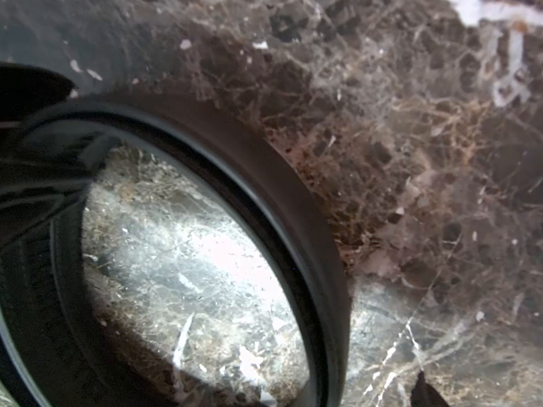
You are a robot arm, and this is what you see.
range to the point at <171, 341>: 156 millimetres.
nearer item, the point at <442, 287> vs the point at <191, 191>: The point at <442, 287>.
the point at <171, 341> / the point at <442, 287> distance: 128 millimetres.
